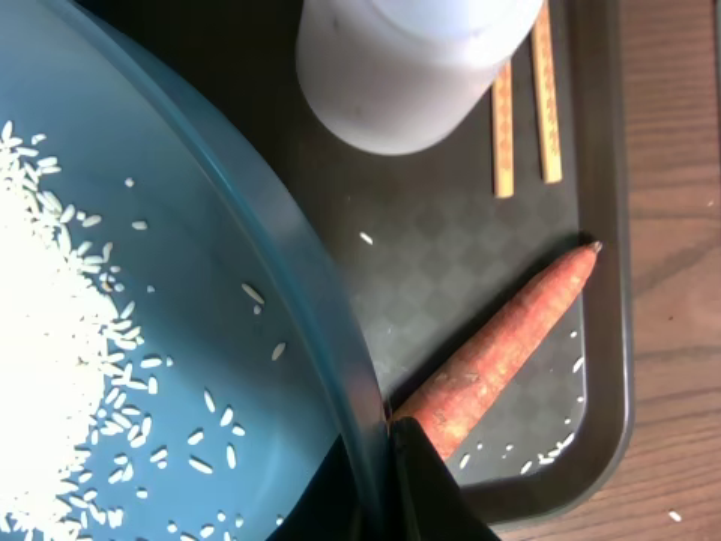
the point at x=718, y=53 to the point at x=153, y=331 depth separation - 0.07 metres
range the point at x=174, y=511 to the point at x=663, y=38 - 0.26 metres
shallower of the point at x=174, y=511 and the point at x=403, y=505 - the point at x=403, y=505
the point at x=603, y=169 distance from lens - 0.20 metres
